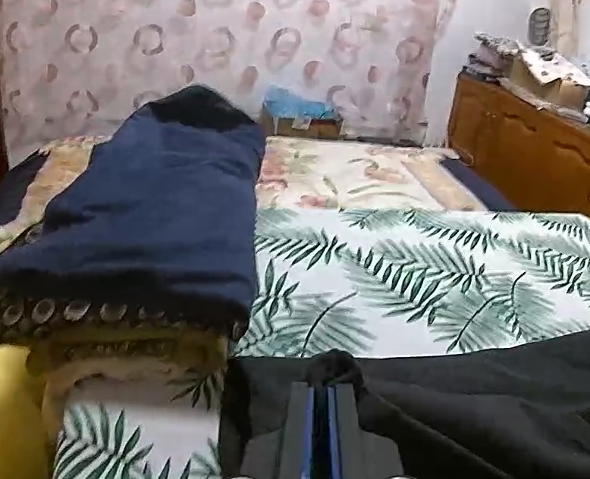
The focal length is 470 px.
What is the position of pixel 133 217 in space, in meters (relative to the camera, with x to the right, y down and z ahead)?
(-0.107, -0.015, 0.297)

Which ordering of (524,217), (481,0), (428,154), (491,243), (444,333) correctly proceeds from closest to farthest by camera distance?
(444,333)
(491,243)
(524,217)
(428,154)
(481,0)

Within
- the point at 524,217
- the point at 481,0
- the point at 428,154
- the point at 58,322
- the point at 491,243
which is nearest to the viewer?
the point at 58,322

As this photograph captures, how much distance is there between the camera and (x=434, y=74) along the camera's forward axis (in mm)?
2309

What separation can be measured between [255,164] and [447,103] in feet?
7.380

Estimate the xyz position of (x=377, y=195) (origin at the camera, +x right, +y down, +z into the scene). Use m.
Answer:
(0.225, -0.122, 1.277)

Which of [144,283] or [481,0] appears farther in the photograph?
[481,0]

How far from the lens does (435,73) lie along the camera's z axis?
2300mm

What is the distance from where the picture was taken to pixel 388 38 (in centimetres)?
211.6

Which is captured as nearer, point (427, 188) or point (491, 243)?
point (491, 243)

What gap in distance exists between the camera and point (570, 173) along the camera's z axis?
1.601 m

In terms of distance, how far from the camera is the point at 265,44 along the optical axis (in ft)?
6.694

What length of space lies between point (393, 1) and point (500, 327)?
208.8 centimetres

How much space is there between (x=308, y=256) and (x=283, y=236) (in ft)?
0.137

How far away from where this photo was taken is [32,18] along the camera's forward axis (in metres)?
1.688

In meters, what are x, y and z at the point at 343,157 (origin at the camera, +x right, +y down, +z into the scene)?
(0.155, -0.270, 1.516)

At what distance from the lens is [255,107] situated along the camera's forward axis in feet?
7.113

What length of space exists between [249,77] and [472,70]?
1.151 m

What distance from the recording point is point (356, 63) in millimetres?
2158

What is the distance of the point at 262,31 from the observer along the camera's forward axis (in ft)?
6.589

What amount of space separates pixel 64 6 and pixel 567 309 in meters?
2.148

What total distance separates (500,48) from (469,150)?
0.572m

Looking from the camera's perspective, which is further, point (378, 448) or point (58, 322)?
point (58, 322)
